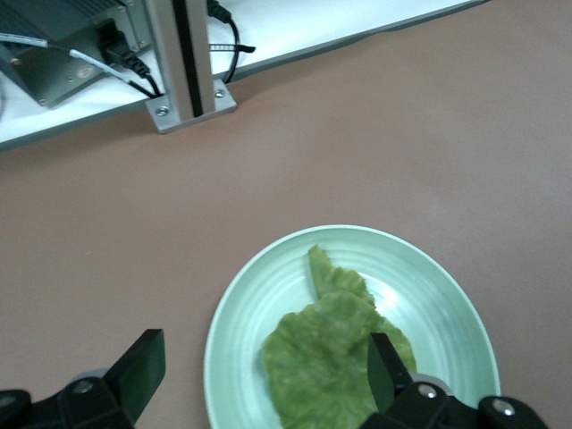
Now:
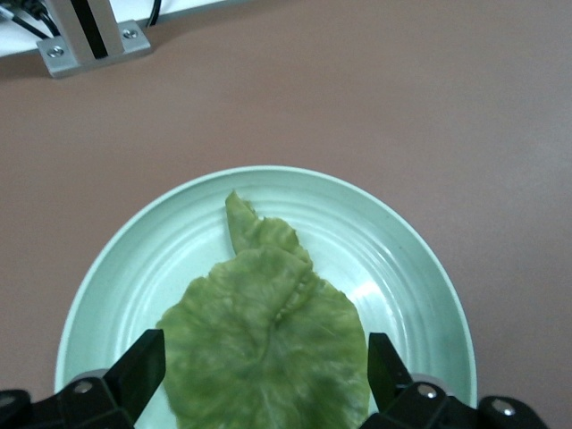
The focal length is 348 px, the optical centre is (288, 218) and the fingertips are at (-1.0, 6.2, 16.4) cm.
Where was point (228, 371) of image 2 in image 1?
[317, 386]
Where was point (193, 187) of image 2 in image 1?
[284, 242]
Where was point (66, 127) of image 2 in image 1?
[175, 179]
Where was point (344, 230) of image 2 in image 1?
[399, 276]
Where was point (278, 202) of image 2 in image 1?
[347, 251]
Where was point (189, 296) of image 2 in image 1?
[283, 326]
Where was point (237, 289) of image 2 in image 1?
[323, 325]
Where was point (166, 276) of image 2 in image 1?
[267, 310]
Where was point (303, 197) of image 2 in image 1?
[367, 249]
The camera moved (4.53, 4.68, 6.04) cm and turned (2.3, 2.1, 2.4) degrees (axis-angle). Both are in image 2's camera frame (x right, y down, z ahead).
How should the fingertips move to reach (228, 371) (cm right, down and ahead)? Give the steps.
Match in image 1: (317, 386)
Lens distortion: small
Without the rotation = (317, 386) rotated by (-2.3, -2.1, -2.4) degrees = (312, 402)
Disparity in x = 312 − 228 = 84 px
Pixels from centre = 312 − 288 = 24 px
Depth = (focal length × move right − pixels from centre × move ahead) / disparity = (348 × 4.53 − 24 × 6.04) / 84 = (1576.44 − 144.96) / 84 = 1431.48 / 84 = 17.0 cm
Right of the camera = (x − centre x) × depth / focal length = (228 − 288) × 17.0 / 348 = -2.9 cm
Down from the camera = (y − centre y) × depth / focal length = (371 − 218) × 17.0 / 348 = 7.5 cm
From the fingertips = (right, down, depth) − fingertips = (-2.9, 7.5, 17.0) − (-1.0, 6.2, 16.4) = (-1.9, 1.3, 0.6) cm
Between the fingers? maybe
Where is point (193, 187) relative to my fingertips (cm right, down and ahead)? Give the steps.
Match in image 1: (284, 242)
Lens distortion: small
Without the rotation = (284, 242) rotated by (-2.3, -2.1, -2.4) degrees = (273, 257)
Disparity in x = 273 − 193 = 80 px
Pixels from centre = 273 − 288 = -15 px
Depth = (focal length × move right − pixels from centre × move ahead) / disparity = (348 × 4.53 − (-15) × 6.04) / 80 = (1576.44 − (-90.6)) / 80 = 1667.04 / 80 = 20.8 cm
Right of the camera = (x − centre x) × depth / focal length = (193 − 288) × 20.8 / 348 = -5.7 cm
Down from the camera = (y − centre y) × depth / focal length = (187 − 218) × 20.8 / 348 = -1.9 cm
From the fingertips = (right, down, depth) − fingertips = (-5.7, -1.9, 20.8) − (-1.0, 6.2, 16.4) = (-4.7, -8.1, 4.4) cm
Between the fingers? no
